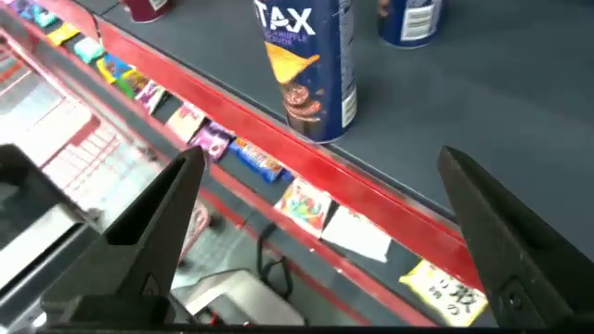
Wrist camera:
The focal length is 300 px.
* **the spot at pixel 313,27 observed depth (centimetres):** 18.0
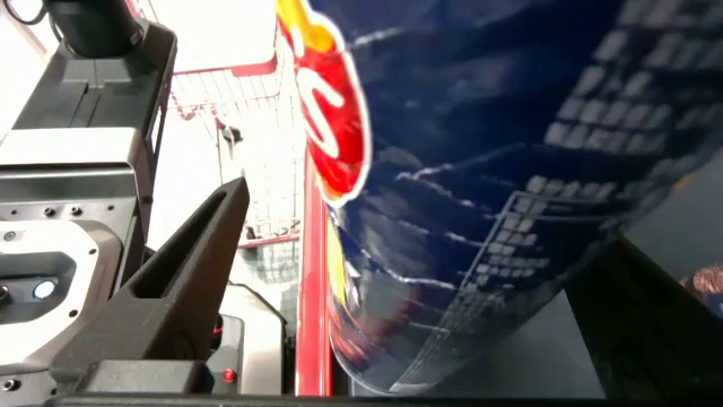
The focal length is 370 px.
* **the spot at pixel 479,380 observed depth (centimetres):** 18.6
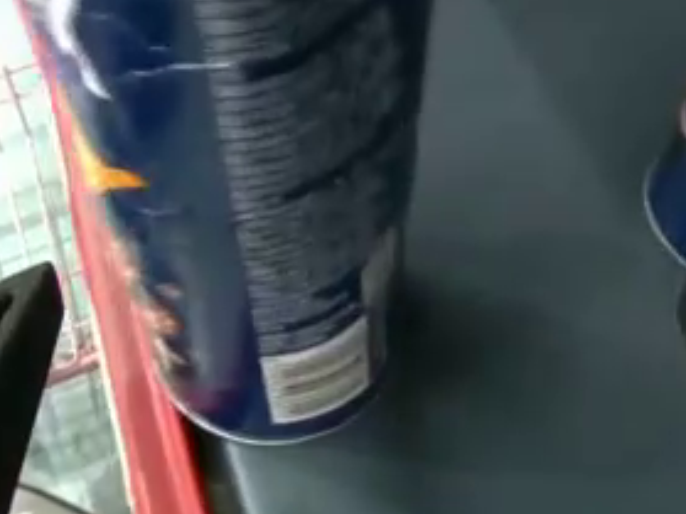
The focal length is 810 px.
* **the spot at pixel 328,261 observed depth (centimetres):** 14.8
